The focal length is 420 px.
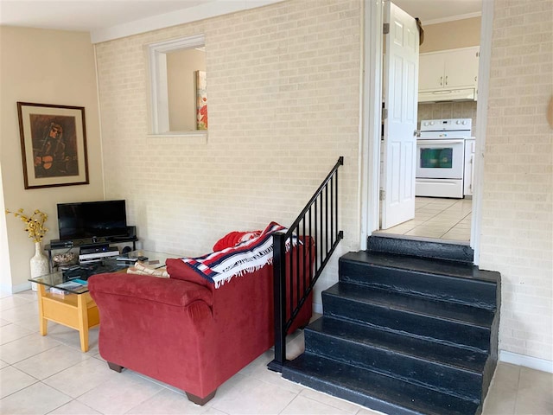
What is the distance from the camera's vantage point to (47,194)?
4.71m

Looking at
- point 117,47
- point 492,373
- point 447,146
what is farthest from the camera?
point 447,146

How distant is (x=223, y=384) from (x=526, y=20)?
302cm

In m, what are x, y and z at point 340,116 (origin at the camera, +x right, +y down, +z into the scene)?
(0.52, -0.75, 3.48)

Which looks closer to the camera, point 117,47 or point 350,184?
point 350,184

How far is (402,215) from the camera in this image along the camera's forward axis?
159 inches

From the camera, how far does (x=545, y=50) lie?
105 inches

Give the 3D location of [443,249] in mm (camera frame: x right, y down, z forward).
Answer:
(1263, 317, 3205)

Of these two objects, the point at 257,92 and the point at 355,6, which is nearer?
the point at 355,6

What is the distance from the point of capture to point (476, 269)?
298cm

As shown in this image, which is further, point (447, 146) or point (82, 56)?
point (447, 146)

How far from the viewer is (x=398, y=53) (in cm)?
377

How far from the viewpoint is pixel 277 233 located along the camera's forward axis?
8.90 ft

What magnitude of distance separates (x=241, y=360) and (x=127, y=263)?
1.78 meters

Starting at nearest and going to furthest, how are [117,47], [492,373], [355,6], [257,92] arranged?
[492,373] < [355,6] < [257,92] < [117,47]

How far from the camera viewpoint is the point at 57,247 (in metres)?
4.52

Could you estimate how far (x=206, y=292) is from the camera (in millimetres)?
2381

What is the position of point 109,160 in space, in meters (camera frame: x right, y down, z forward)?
(-2.05, -0.58, 5.20)

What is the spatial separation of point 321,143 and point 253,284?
4.76ft

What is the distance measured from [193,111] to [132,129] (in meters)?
0.97

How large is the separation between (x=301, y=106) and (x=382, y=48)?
31.7 inches

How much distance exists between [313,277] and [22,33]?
386 centimetres

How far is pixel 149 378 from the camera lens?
2809mm
